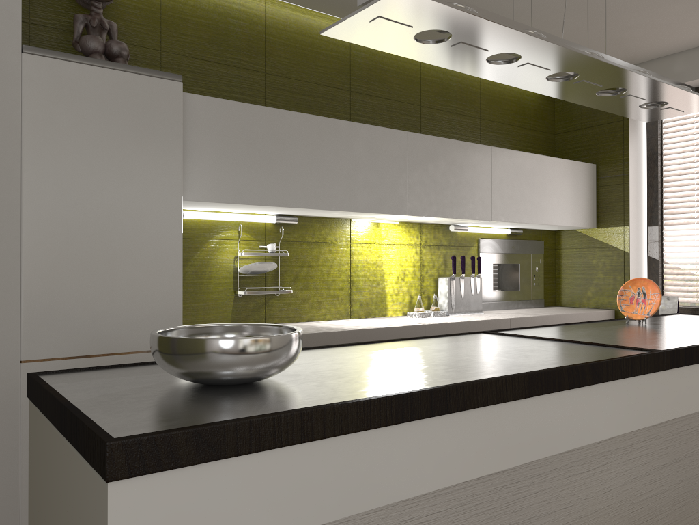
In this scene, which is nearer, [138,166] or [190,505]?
[190,505]

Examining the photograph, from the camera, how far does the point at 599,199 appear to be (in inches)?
161

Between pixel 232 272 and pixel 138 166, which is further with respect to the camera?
pixel 232 272

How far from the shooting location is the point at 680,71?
3.68 metres

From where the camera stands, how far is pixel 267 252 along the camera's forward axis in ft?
9.82

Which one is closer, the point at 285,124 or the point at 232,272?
the point at 285,124

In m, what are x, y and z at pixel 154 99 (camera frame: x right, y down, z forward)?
(-0.71, -0.59, 2.20)

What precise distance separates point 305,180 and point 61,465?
1.86 metres

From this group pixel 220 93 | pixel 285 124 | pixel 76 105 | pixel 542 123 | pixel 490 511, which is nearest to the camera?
pixel 490 511

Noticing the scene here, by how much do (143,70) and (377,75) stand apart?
1.57m

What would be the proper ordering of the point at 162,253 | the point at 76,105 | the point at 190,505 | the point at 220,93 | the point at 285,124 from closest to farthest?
the point at 190,505 < the point at 76,105 < the point at 162,253 < the point at 285,124 < the point at 220,93

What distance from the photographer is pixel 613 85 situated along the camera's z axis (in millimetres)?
2063

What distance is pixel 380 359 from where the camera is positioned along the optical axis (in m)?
1.54

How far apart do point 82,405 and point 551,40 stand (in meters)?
1.48

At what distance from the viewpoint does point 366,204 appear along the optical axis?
9.64 ft

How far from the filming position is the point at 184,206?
2637 mm

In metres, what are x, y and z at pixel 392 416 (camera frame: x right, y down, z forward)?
(0.08, 0.28, 1.09)

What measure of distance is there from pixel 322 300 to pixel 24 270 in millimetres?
1541

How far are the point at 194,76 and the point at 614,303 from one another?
2.97 m

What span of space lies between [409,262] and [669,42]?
197 centimetres

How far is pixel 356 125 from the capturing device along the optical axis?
9.54 feet

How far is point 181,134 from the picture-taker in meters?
2.26

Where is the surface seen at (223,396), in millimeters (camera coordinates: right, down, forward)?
(-230, 245, 1104)
